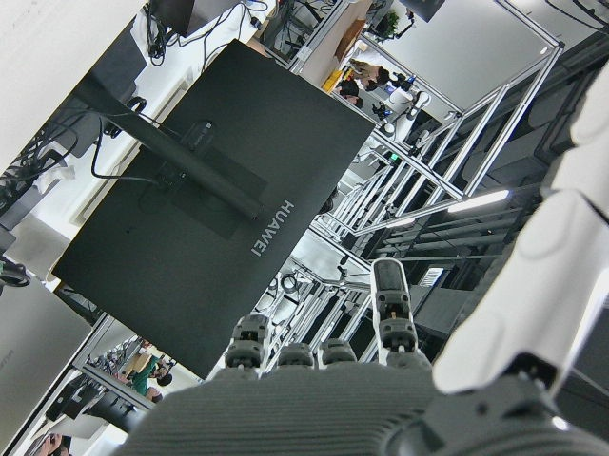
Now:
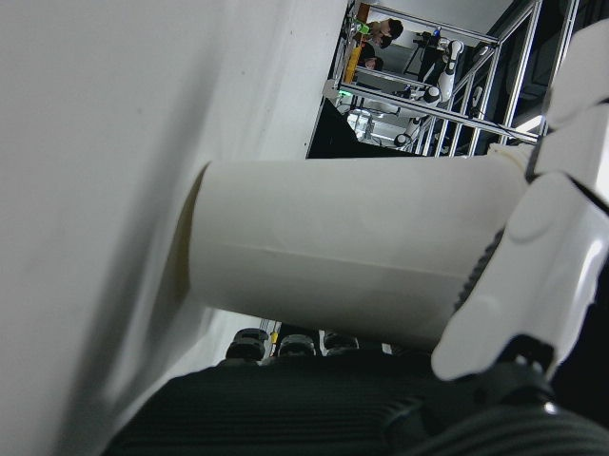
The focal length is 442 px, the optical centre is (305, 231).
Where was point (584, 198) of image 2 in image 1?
moved
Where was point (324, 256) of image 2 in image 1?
out of view
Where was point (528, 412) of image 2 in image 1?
on the gripper
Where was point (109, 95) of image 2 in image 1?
out of view
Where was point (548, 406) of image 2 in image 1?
on the gripper
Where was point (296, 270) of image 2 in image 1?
out of view
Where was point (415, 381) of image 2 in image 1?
on the gripper
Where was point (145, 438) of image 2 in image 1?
on the gripper
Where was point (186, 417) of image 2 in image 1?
on the gripper
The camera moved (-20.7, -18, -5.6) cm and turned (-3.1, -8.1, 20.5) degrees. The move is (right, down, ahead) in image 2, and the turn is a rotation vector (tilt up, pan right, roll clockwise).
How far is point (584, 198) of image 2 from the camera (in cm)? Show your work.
In image 1: it moved, so can't triangulate
Depth by eye ~ 7.4 cm
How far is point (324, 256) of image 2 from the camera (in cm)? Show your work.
In image 1: out of view, so can't triangulate
Depth by eye ~ 11.5 cm
